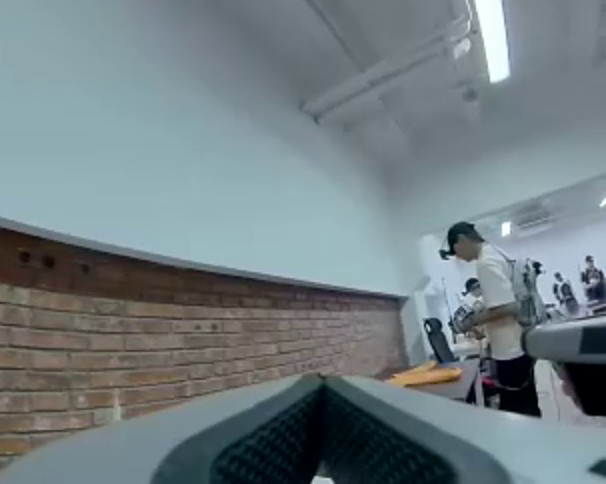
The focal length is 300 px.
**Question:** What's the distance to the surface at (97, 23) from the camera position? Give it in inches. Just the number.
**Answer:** 35.3

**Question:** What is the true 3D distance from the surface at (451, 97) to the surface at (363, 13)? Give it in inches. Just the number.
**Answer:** 55.0

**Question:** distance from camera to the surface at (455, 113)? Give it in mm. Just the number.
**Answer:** 3090

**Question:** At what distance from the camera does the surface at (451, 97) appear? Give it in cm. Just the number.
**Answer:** 276.2

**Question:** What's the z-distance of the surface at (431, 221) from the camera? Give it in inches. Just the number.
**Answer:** 129.1

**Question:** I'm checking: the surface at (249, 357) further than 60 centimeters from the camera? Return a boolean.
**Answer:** True

